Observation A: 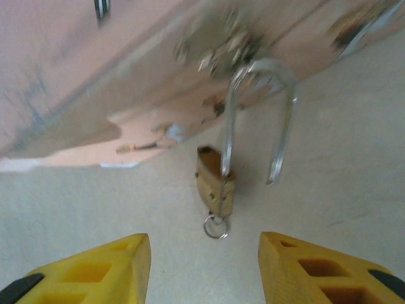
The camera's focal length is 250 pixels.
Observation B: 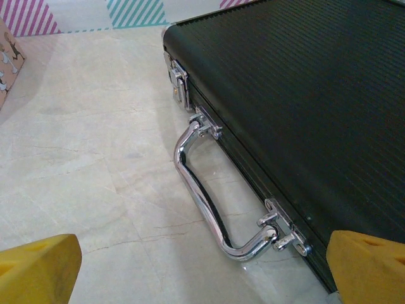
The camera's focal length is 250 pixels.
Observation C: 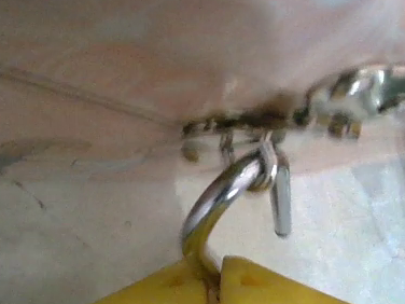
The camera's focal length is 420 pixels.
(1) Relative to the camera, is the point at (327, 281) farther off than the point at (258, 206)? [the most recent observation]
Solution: yes
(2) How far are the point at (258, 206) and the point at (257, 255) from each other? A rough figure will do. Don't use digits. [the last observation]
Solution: two centimetres
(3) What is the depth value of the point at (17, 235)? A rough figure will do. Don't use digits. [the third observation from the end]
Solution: twenty-six centimetres
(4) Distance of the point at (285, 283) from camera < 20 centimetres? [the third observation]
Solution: yes
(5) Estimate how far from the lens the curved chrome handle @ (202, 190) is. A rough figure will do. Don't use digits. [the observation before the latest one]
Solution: eighteen centimetres
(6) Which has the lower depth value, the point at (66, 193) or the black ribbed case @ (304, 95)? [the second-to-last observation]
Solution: the black ribbed case @ (304, 95)
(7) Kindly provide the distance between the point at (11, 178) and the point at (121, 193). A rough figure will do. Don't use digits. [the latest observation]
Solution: three centimetres
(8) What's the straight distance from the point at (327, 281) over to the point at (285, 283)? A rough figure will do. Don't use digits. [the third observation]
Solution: twelve centimetres
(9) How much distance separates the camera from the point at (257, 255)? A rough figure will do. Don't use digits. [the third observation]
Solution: fifteen centimetres
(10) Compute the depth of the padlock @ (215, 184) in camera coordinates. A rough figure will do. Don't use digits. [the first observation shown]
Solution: twelve centimetres
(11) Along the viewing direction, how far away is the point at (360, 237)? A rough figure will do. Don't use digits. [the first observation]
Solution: eleven centimetres
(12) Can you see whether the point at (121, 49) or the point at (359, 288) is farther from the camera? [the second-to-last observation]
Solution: the point at (121, 49)
